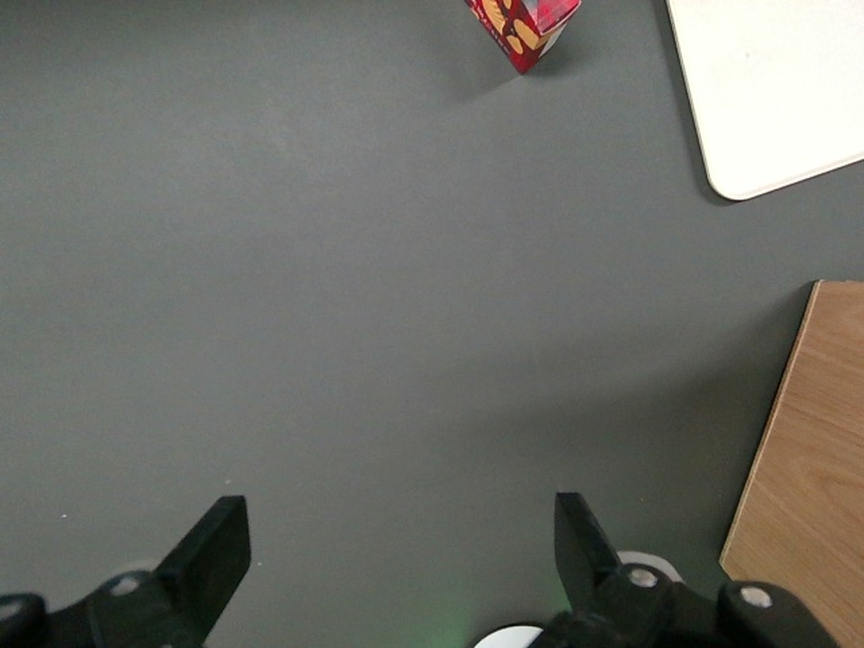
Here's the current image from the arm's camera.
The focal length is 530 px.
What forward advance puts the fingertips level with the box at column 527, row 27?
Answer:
12.5 in more.
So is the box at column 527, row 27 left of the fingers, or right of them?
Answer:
I'm going with right.
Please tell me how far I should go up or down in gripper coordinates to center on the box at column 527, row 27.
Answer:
Move the gripper 10.1 in up.
